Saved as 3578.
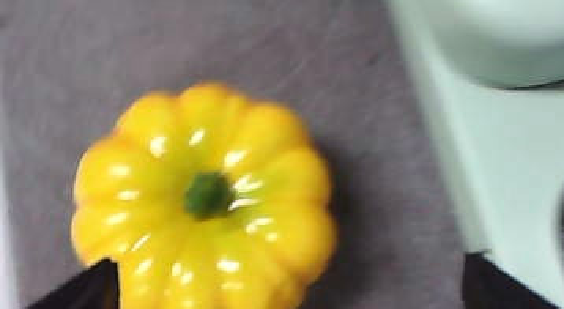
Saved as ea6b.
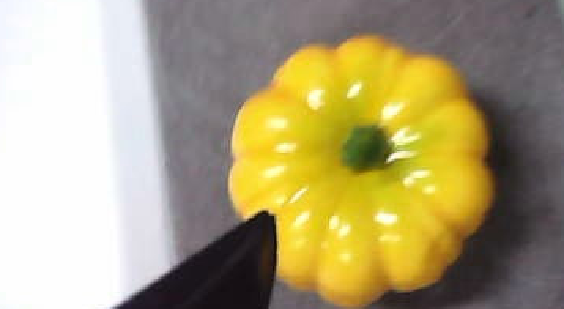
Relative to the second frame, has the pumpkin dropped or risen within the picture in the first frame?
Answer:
dropped
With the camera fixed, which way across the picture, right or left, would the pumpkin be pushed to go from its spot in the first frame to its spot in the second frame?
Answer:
right
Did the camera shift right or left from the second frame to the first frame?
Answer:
right
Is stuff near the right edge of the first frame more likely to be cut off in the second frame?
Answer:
yes
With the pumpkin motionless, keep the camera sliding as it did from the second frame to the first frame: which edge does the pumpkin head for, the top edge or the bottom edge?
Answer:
the bottom edge
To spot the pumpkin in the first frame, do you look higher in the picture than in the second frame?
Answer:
no
